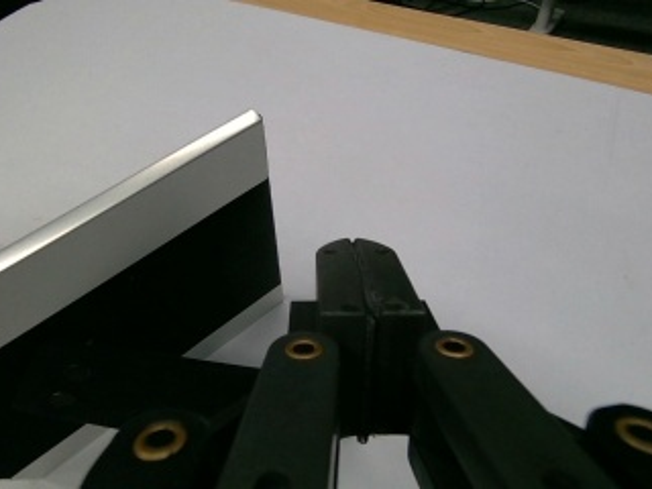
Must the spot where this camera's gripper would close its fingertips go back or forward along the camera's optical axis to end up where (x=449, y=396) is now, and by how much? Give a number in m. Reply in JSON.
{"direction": "back", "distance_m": 0.050}

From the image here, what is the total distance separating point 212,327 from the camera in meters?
0.228

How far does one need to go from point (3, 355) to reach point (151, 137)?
27.2 centimetres

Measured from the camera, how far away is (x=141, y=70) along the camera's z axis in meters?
0.447

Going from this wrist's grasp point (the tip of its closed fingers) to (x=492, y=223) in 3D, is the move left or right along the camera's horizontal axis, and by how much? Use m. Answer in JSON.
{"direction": "right", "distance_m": 0.105}

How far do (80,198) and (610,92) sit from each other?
1.439 feet

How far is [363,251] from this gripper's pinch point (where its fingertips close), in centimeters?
1.0

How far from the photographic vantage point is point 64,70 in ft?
1.509

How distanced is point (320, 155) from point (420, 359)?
0.955ft

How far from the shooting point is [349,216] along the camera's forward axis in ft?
1.018

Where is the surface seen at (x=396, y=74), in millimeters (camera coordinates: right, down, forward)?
(64, -156, 407)

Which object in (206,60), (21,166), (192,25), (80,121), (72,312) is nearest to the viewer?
(72,312)

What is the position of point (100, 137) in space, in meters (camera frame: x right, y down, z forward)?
(-0.200, -0.095, 0.387)

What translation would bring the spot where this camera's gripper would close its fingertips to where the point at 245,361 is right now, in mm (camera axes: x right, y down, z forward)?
(-51, 59, 134)

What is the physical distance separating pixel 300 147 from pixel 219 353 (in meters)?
0.182

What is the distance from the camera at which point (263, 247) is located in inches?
8.72

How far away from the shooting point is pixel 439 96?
383mm

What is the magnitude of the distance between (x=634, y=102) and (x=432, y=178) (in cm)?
18.5

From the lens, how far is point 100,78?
0.445 metres

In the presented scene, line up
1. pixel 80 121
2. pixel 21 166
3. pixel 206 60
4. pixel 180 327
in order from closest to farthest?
pixel 180 327 → pixel 21 166 → pixel 80 121 → pixel 206 60

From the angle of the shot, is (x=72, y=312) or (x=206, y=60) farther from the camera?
(x=206, y=60)

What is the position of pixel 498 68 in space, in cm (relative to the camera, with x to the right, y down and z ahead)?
(15.5, -15.9, 40.2)

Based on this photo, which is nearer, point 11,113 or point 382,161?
point 382,161

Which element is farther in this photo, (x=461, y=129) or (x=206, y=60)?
(x=206, y=60)

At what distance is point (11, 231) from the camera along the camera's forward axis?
1.080 feet

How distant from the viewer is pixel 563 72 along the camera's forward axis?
0.418 meters

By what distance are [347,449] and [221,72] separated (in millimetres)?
363
